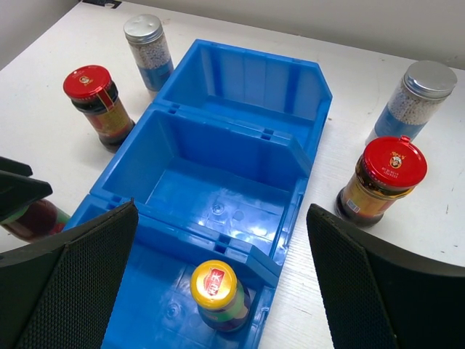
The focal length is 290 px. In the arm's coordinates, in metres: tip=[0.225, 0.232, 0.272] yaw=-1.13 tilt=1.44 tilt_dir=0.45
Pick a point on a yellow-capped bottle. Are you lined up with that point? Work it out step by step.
Yellow-capped bottle: pixel (223, 301)
Going straight down, the gripper lands at: (241, 295)
Offset right in the picture: about -0.004 m
Offset up in the picture: about -0.035 m
Picture right, in the arm's axes = (cos(yaw), sin(yaw)) = (cos(-1.13), sin(-1.13)) = (0.427, -0.904)
Picture up, in the arm's axes = (-sin(yaw), cos(yaw)) = (0.904, 0.427)
Move = offset right * picture right + offset up * picture up = -0.004 * (0.427, -0.904) + (-0.035) * (0.904, 0.427) = (-0.033, -0.011) m
New position = tip + move = (0.225, 0.232) + (-0.033, -0.011) = (0.192, 0.221) m
Distance to move = sqrt((-0.033)^2 + (-0.011)^2) = 0.035 m
Lined up (within 0.02 m)? 0.035 >= 0.02, so no
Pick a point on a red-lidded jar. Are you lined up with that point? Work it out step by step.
Red-lidded jar: pixel (391, 166)
Going straight down, the gripper lands at: (241, 295)
Offset right in the picture: about 0.168 m
Offset up in the picture: about 0.107 m
Picture right, in the arm's axes = (cos(yaw), sin(yaw)) = (cos(-1.13), sin(-1.13)) = (0.427, -0.904)
Picture up, in the arm's axes = (-sin(yaw), cos(yaw)) = (0.904, 0.427)
Move = offset right * picture right + offset up * picture up = 0.168 * (0.427, -0.904) + 0.107 * (0.904, 0.427) = (0.168, -0.106) m
New position = tip + move = (0.225, 0.232) + (0.168, -0.106) = (0.393, 0.126) m
Distance to move = sqrt(0.168^2 + (-0.106)^2) = 0.199 m
Lined up (within 0.02 m)? 0.199 >= 0.02, so no
